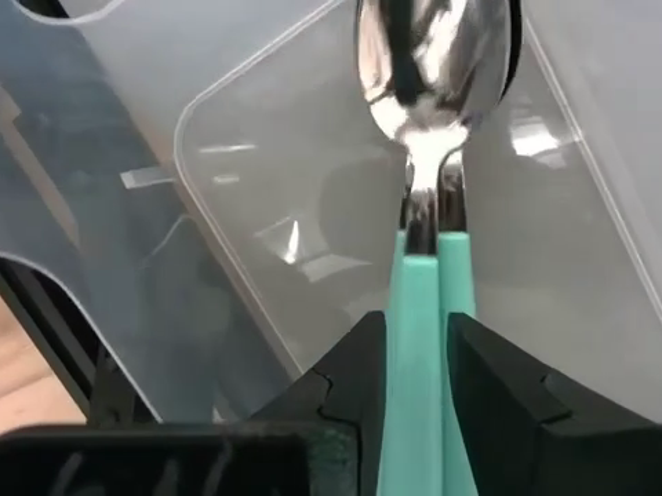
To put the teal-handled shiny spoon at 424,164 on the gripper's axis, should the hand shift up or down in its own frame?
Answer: up
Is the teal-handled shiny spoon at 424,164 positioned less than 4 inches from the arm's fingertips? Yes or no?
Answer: yes
